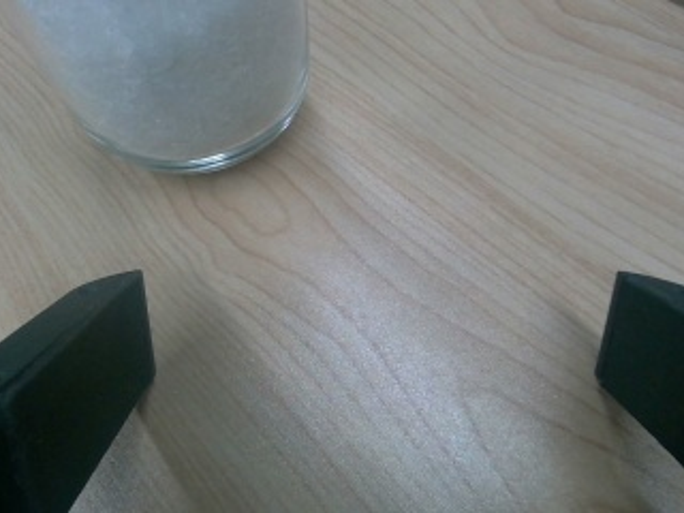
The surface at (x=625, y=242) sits 14.7 cm from the camera.
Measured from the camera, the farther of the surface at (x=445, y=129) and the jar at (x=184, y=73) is the surface at (x=445, y=129).
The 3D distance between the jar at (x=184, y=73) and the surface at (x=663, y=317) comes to 11.5 cm.
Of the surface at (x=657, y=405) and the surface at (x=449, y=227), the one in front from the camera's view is the surface at (x=657, y=405).
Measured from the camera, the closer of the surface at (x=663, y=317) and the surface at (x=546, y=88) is the surface at (x=663, y=317).
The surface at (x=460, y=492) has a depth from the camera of 11.4 cm.
